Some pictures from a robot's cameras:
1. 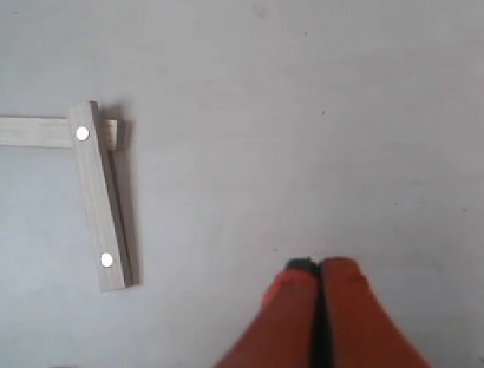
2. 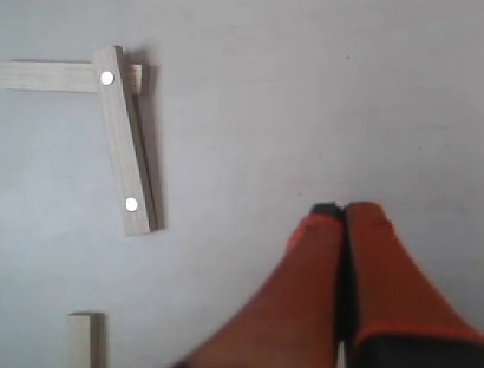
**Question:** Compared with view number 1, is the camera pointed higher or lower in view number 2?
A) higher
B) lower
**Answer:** B) lower

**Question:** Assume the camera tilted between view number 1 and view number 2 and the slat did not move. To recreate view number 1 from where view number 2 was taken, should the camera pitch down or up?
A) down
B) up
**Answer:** B) up

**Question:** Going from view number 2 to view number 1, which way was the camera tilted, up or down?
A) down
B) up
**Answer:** B) up

